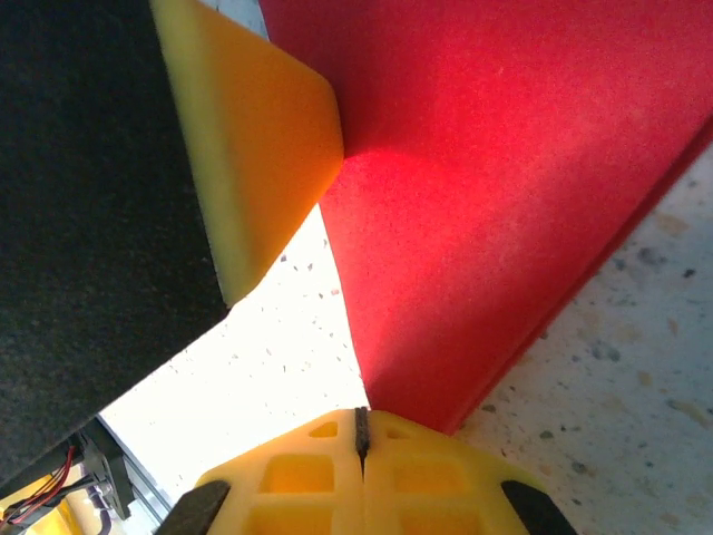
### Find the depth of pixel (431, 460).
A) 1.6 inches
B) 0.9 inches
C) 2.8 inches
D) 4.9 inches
C)

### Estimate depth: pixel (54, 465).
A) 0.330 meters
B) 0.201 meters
A)

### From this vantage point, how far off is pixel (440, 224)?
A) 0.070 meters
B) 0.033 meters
A)

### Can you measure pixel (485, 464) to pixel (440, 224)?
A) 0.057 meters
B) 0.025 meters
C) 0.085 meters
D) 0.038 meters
D)

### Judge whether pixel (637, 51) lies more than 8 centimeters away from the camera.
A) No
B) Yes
A)

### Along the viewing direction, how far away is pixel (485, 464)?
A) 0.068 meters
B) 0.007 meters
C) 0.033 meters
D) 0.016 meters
A)

